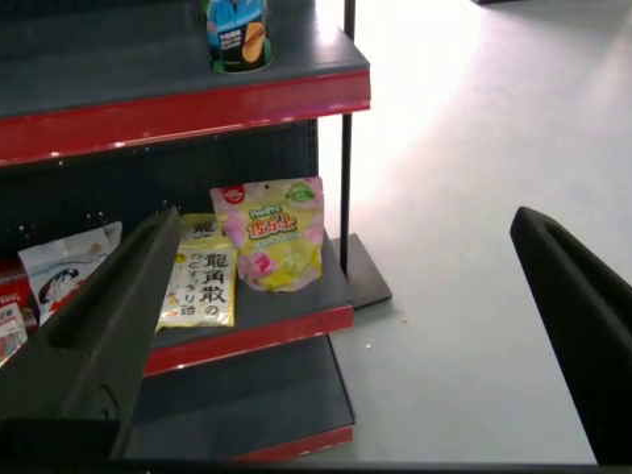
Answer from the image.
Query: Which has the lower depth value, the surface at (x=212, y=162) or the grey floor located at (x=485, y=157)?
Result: The surface at (x=212, y=162).
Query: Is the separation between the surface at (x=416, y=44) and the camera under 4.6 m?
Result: Yes.
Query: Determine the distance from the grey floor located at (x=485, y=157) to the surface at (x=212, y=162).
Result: 1.54 m.
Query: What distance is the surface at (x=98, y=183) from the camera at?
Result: 0.80 m.
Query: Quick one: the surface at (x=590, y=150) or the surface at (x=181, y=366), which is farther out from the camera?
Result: The surface at (x=590, y=150).
